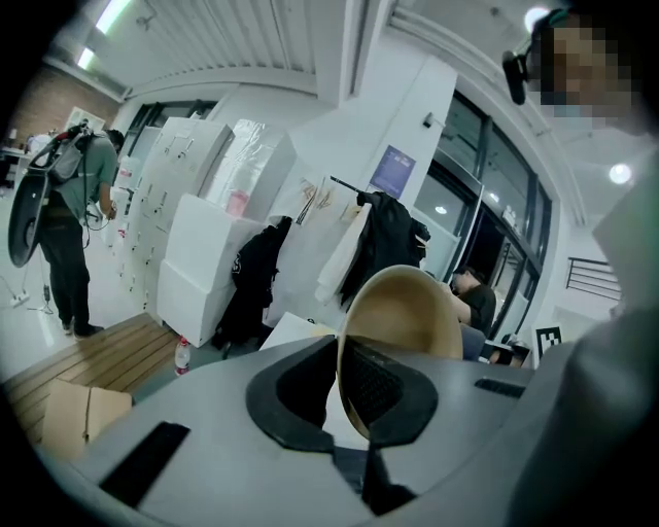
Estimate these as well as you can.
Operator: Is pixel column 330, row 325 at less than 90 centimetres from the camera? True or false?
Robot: False.
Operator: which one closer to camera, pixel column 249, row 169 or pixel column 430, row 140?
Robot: pixel column 249, row 169
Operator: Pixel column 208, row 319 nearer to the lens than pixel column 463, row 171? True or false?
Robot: True.
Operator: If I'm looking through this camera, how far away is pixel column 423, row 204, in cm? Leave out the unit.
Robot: 166
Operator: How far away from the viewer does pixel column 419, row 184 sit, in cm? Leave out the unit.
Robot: 123
